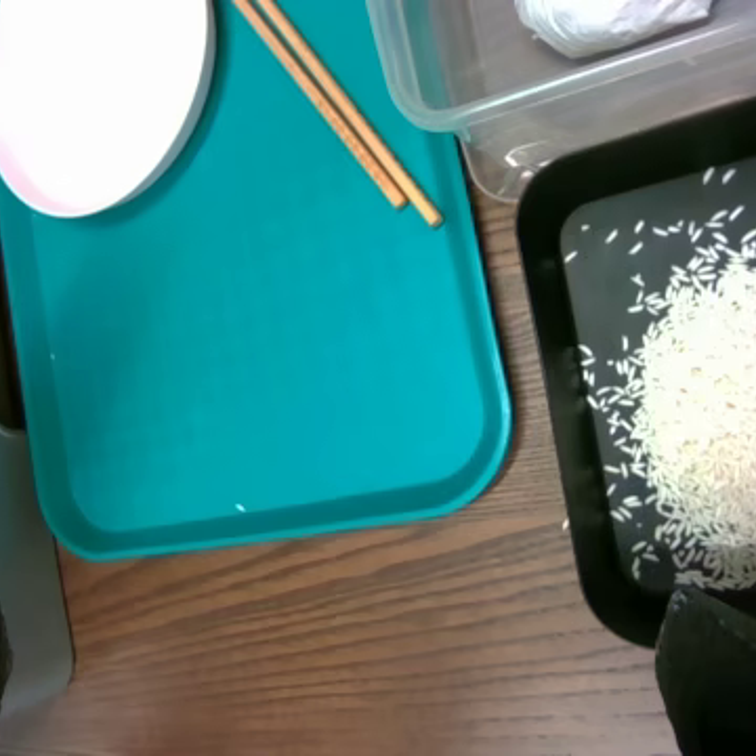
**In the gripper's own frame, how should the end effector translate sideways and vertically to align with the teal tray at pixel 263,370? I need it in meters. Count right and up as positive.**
[-0.038, -0.080]

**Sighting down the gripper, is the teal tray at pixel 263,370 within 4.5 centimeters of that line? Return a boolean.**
False

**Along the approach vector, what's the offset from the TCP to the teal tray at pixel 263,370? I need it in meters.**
0.265

